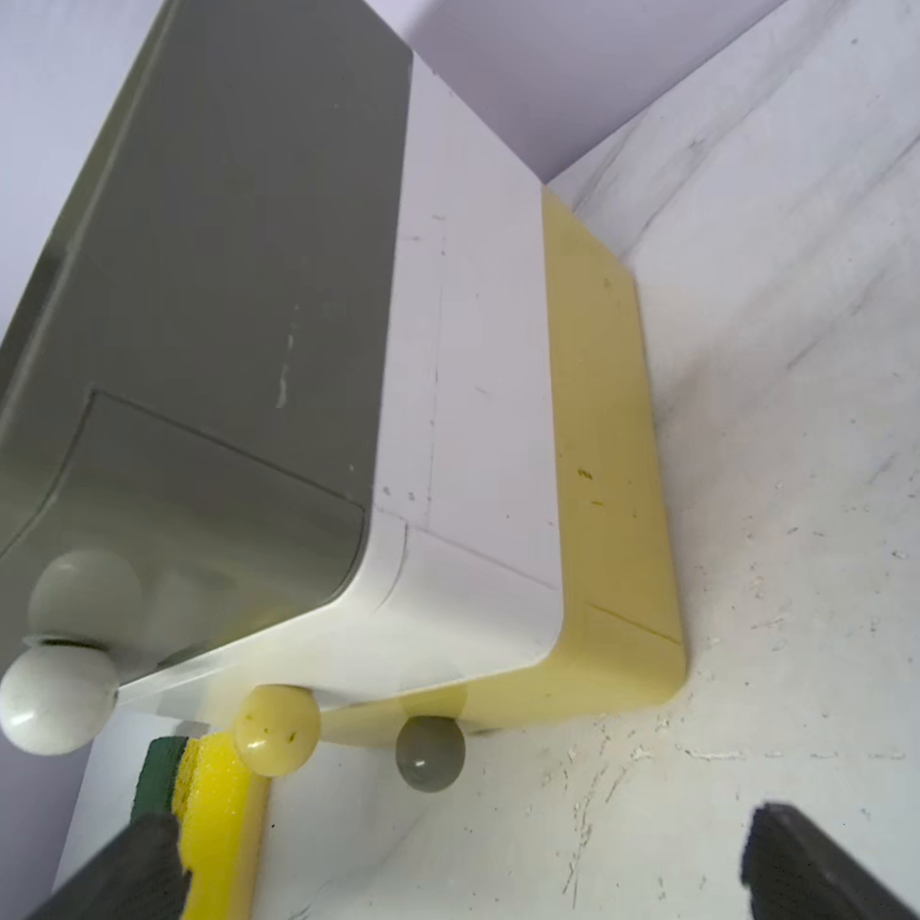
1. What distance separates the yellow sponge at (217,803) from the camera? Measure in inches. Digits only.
16.0
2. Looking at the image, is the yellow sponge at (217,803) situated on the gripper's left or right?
left
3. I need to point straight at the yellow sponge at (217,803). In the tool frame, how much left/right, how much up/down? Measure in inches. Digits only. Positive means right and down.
(-6.1, 10.5)
